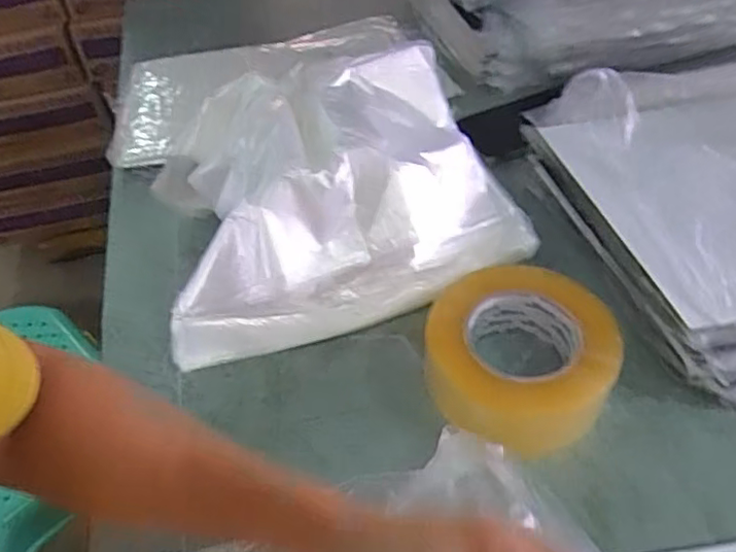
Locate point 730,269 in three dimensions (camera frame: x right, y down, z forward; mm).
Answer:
(274, -5, 497)

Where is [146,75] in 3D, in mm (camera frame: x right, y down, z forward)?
(-294, -266, 850)

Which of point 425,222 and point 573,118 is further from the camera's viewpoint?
point 573,118

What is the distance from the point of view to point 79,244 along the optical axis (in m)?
1.889

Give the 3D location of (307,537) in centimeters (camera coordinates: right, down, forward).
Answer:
(-3.0, 12.8, 31.6)

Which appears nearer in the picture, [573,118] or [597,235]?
[597,235]

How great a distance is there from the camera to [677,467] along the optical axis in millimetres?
451

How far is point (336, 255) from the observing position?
1.655ft

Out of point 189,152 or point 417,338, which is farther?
point 189,152

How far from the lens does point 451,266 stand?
54.0 cm

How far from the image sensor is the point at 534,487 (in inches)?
16.69

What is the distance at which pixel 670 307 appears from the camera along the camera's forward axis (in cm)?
47.2

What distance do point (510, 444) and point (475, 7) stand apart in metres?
0.519

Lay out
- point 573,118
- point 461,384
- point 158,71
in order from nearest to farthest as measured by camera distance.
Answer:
point 461,384 < point 573,118 < point 158,71

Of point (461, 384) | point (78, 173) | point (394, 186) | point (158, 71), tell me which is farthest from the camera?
point (78, 173)

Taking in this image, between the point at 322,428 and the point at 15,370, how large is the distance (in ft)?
0.770

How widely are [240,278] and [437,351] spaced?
0.536 ft

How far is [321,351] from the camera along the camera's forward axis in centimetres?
52.1

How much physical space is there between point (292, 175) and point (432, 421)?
0.208 meters

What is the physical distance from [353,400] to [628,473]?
0.199 metres

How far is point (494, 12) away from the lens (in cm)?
75.4

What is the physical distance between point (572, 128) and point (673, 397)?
11.28 inches

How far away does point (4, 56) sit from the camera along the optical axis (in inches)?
61.35
